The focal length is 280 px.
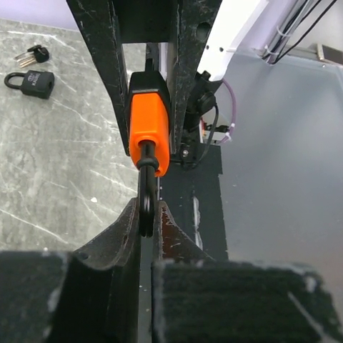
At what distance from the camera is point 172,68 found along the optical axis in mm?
153

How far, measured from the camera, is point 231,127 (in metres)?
0.60

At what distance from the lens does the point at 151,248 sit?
8.3 centimetres

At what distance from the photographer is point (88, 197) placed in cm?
46.5

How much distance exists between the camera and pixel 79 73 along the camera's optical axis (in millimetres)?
592

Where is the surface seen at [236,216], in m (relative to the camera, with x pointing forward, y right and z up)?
(0.507, 0.117, -0.080)

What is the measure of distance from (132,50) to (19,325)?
2.326 ft

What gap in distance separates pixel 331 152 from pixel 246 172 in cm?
23.5

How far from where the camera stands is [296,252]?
1.638 feet

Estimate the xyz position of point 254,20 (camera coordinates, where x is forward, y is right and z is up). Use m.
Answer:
(0.404, 0.118, 0.217)

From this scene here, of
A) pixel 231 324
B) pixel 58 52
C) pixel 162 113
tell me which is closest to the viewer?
pixel 231 324

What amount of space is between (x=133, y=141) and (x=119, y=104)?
3.4 centimetres

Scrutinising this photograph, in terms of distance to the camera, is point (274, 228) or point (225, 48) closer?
point (225, 48)

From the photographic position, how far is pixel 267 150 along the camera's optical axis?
600mm

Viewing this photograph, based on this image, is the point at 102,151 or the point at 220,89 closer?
the point at 102,151

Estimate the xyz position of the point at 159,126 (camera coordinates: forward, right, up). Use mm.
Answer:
(134, -6, 21)

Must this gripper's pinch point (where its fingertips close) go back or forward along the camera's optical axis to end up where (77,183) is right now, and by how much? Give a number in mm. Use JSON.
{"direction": "forward", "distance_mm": 324}

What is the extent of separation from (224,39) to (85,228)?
356mm

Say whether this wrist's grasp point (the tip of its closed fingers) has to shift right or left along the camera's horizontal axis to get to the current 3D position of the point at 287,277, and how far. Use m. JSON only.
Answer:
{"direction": "right", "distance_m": 0.025}

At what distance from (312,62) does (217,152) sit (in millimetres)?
469

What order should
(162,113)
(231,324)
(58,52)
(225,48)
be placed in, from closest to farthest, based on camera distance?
(231,324) → (162,113) → (225,48) → (58,52)

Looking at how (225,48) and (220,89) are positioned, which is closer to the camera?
(225,48)

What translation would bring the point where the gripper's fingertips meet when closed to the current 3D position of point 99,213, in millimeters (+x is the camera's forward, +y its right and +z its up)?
(308, -107, -50)

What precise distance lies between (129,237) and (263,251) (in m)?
0.45

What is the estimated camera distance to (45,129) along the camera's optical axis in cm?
50.8

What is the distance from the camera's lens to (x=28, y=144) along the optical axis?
48.6 cm

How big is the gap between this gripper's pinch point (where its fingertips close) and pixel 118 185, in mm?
349
